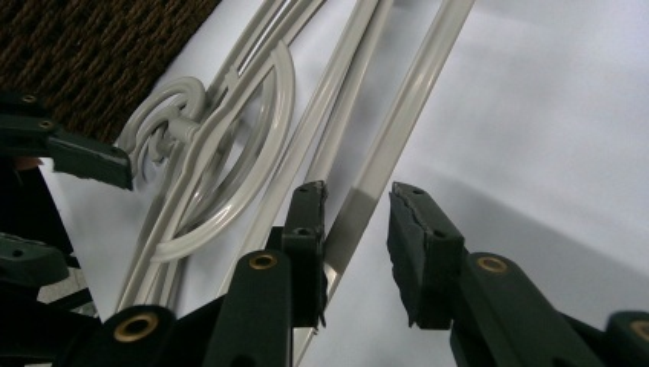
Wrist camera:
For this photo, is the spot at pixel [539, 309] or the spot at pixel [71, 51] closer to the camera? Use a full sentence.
Between the spot at pixel [539, 309] and the spot at pixel [71, 51], the lens is nearest to the spot at pixel [539, 309].
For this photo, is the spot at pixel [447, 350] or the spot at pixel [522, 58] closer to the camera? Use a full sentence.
Between the spot at pixel [447, 350] and the spot at pixel [522, 58], the lens is nearest to the spot at pixel [447, 350].
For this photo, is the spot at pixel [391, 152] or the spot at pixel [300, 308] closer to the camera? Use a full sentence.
Between the spot at pixel [391, 152] and the spot at pixel [300, 308], the lens is nearest to the spot at pixel [300, 308].
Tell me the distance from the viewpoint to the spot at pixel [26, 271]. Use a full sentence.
Along the camera's viewing axis, the spot at pixel [26, 271] is 0.128 m out.
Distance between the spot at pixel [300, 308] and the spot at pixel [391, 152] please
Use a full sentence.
A straight line from the spot at pixel [300, 308] to the spot at pixel [391, 152] would be 0.061 m long.
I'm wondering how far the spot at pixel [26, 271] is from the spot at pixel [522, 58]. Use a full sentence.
The real-world distance between the spot at pixel [522, 58] and the spot at pixel [26, 271] is approximately 0.219 m.
